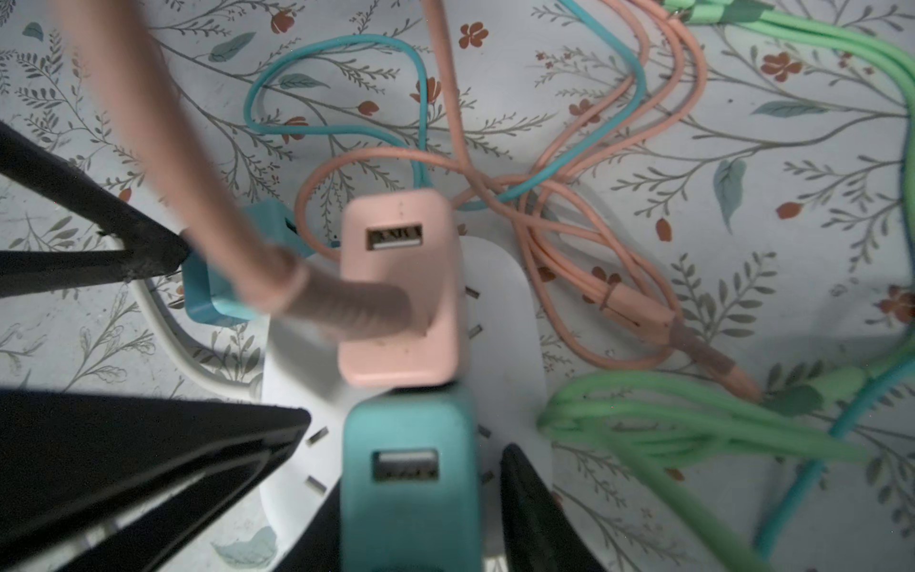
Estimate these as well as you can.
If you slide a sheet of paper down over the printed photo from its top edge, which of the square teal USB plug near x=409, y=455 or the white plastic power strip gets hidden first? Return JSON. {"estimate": "the white plastic power strip"}
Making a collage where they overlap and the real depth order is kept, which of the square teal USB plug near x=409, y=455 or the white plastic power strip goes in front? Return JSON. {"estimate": "the square teal USB plug"}
